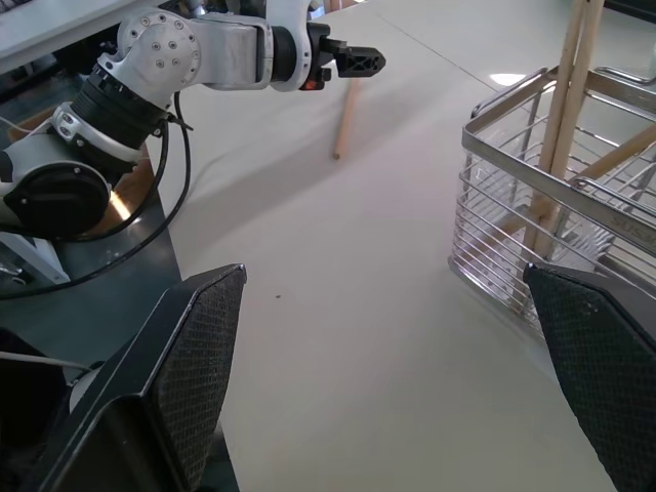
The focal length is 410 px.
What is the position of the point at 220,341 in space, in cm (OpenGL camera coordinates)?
(-2.1, -2.0, -8.4)

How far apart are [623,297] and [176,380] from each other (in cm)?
7.9

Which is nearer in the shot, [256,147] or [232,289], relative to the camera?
[232,289]

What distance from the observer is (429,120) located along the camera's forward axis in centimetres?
44.6

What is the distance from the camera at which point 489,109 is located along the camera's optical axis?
0.696ft

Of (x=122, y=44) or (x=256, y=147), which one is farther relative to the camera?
(x=256, y=147)

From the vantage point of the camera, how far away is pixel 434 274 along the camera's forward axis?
0.32 m

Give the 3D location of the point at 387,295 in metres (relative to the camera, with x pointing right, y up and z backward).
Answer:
(0.050, -0.040, -0.316)

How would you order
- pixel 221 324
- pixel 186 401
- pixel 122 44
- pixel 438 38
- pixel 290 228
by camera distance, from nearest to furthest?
pixel 186 401 → pixel 221 324 → pixel 122 44 → pixel 290 228 → pixel 438 38

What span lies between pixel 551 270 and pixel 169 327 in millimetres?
82

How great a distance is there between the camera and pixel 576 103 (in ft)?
0.72

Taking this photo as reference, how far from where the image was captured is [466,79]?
0.48 metres

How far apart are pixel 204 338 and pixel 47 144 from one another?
1.005 ft

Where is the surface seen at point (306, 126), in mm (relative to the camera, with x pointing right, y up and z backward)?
(-19, 138, -471)

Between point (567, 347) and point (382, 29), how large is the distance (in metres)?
0.62

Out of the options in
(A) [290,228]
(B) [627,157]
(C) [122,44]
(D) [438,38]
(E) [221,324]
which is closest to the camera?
(E) [221,324]

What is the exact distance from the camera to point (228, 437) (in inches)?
10.52

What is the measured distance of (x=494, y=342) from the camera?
11.01 inches

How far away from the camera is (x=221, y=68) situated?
0.33m

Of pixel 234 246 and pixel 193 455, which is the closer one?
pixel 193 455

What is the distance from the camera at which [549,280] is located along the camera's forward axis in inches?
3.60

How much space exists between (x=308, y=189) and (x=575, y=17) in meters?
0.25

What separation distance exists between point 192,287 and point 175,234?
33.9cm
